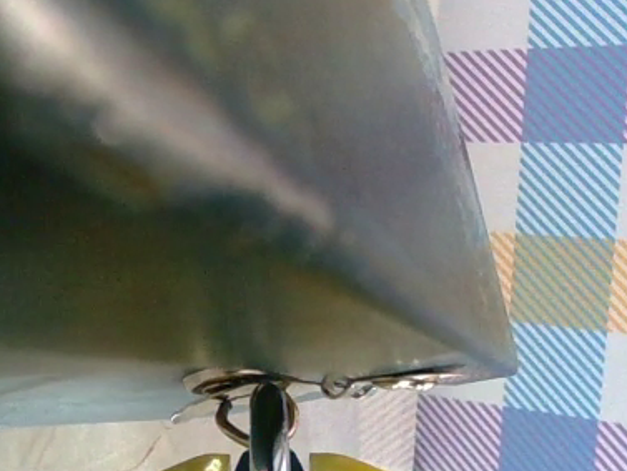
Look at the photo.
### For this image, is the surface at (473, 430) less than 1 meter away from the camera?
yes

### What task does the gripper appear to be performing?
Handling a small metal ring or clasp

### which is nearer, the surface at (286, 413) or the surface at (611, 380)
the surface at (286, 413)

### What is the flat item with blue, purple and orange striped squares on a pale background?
It appears to be a checkered tablecloth or similar patterned covering.

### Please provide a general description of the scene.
A large, glossy, greyish-green object with a pointed corner fills much of the view, resting over a checkered cloth-like surface. Thin metal rings and links lie along its lower edge, close to a dark, shiny metal piece. Parts of a yellow gripper are visible at the bottom of the image.

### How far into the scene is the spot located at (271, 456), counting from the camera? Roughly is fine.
0.08 meters

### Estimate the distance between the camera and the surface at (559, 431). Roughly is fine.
0.66 meters

